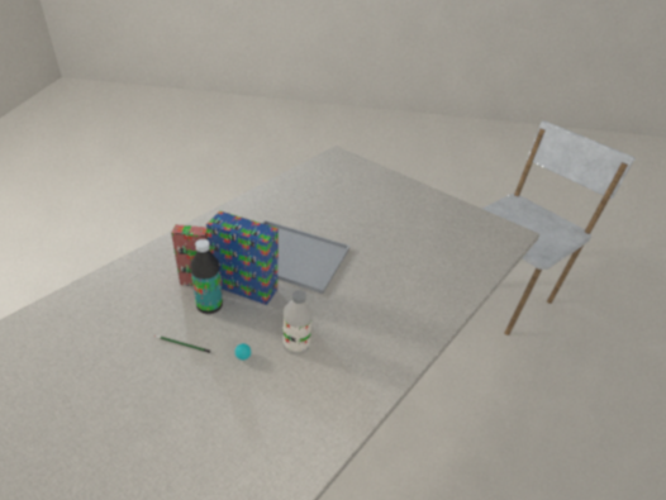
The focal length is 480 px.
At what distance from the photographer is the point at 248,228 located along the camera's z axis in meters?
1.15

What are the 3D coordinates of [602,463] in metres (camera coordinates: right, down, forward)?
(1.040, 0.830, 1.877)

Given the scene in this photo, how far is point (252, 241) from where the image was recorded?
3.689 ft

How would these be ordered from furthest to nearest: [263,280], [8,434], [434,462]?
[434,462] > [263,280] > [8,434]

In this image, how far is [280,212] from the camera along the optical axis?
158.3 centimetres

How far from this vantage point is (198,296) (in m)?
1.17

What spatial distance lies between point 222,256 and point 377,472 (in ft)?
3.56

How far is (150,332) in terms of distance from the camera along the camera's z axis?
113.8 centimetres

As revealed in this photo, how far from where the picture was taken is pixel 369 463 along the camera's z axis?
5.836ft

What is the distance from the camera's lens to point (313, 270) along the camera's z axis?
136.5 centimetres

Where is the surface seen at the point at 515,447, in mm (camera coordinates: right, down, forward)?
(721, 780, 1895)

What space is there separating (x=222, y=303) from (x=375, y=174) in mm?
869

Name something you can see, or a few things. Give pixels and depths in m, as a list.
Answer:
- box (245, 256): 1.164 m
- tray (308, 258): 1.403 m
- bottle (298, 324): 1.057 m

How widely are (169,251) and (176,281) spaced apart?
5.44 inches

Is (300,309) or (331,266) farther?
(331,266)

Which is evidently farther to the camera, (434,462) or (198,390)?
(434,462)

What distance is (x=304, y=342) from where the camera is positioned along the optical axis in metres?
1.10

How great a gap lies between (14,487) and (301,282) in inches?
30.38
